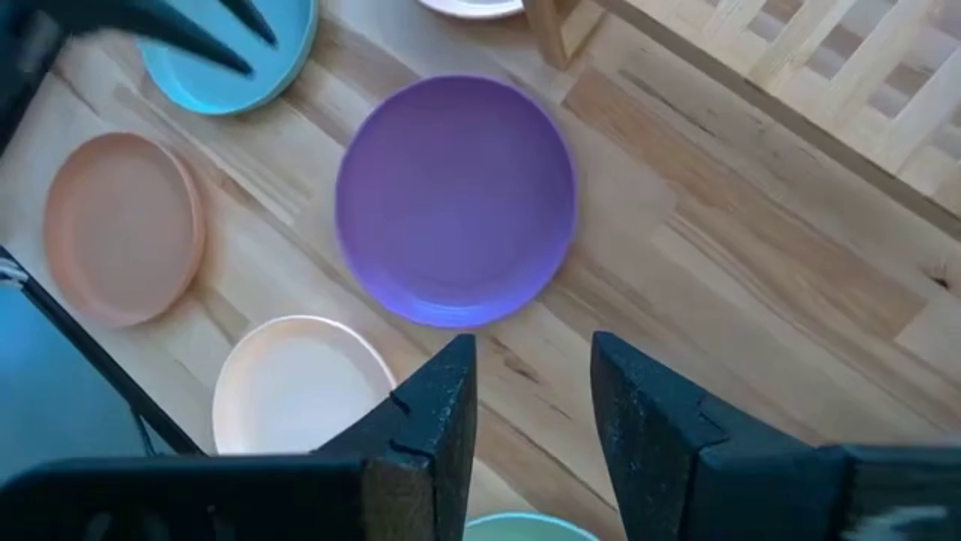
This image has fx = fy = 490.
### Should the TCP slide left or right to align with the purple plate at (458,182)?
Left

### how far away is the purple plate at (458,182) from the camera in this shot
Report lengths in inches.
15.8 inches

